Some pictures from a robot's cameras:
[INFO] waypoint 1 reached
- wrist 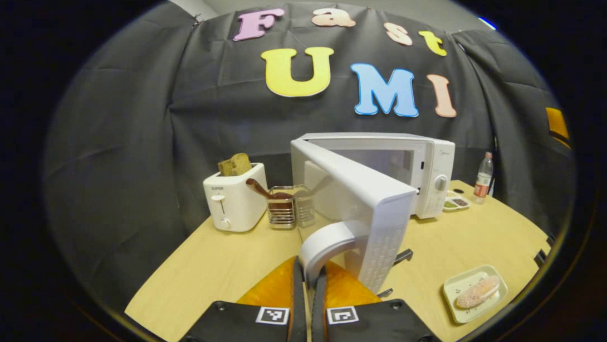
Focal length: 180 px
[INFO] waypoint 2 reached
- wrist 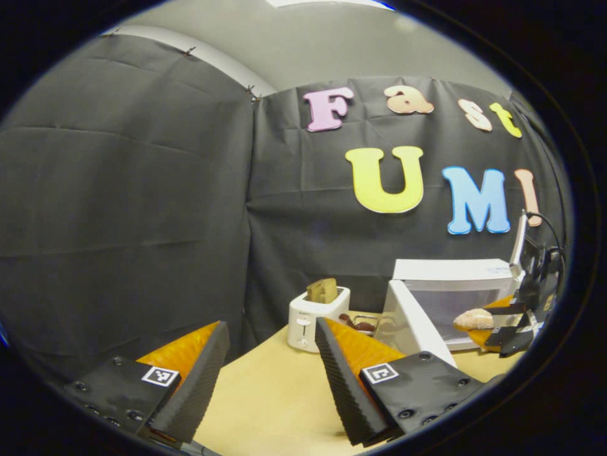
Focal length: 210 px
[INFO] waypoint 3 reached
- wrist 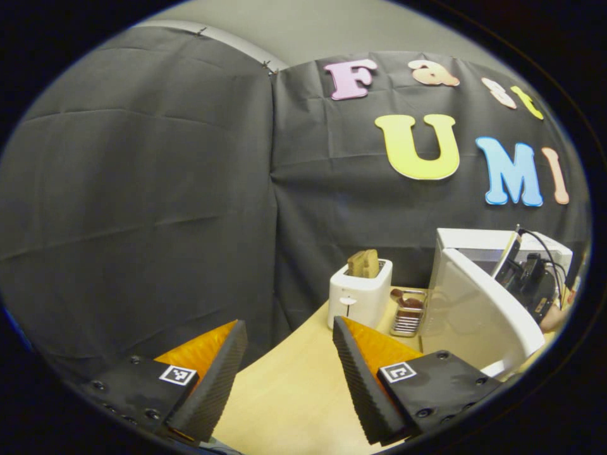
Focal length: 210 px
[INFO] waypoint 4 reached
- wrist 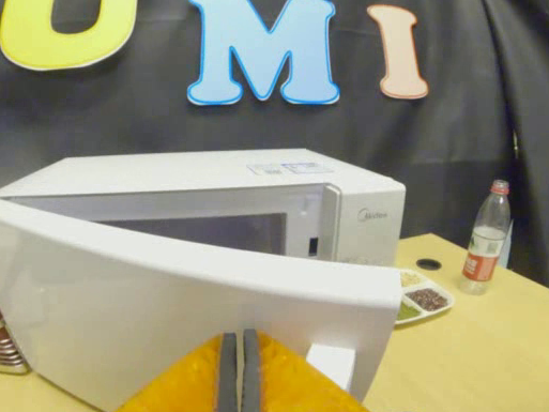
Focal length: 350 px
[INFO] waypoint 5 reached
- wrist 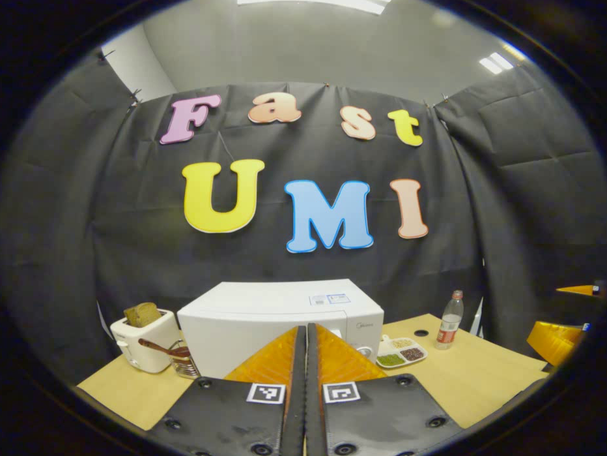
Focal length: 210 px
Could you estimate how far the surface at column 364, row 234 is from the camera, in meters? about 0.835 m
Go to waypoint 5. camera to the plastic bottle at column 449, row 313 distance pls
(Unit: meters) about 0.457 m
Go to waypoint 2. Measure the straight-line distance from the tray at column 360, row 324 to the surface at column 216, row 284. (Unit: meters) about 0.586 m
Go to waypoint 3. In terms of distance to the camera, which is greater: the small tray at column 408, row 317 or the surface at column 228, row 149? the surface at column 228, row 149
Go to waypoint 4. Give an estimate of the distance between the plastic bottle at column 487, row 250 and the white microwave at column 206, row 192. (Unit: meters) about 0.511 m
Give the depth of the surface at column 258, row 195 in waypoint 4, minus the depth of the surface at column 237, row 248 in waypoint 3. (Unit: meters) -0.391 m
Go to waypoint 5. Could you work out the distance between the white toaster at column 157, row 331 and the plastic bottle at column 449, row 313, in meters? about 0.855 m
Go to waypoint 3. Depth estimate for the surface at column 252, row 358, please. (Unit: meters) about 0.739 m
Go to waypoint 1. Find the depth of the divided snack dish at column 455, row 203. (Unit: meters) about 0.494 m
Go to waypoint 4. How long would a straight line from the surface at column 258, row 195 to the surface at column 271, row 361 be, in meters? about 0.213 m
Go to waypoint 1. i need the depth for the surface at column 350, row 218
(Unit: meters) about 0.115 m
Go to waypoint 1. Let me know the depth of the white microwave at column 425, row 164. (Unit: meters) about 0.411 m
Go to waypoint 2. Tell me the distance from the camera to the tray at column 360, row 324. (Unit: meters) about 0.480 m
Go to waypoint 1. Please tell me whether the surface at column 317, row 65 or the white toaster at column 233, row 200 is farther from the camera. the surface at column 317, row 65
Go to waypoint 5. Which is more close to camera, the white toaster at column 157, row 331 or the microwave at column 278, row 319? the microwave
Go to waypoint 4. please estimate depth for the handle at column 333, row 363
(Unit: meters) about 0.137 m
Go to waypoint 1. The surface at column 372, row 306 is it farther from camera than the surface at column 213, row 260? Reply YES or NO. NO
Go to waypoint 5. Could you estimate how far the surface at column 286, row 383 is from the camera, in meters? about 0.069 m
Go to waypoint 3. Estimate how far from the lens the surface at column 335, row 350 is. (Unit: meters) about 0.389 m
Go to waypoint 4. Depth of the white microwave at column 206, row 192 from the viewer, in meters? about 0.303 m
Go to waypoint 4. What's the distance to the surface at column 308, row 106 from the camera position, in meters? about 0.754 m
